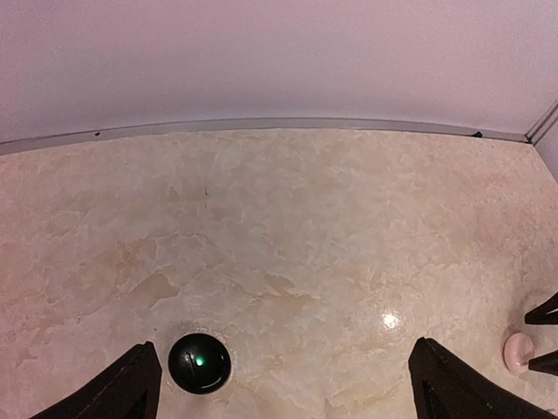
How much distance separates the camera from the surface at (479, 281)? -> 12in.
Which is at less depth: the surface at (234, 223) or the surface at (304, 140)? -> Closer: the surface at (234, 223)
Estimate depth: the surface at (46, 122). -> Around 13in.
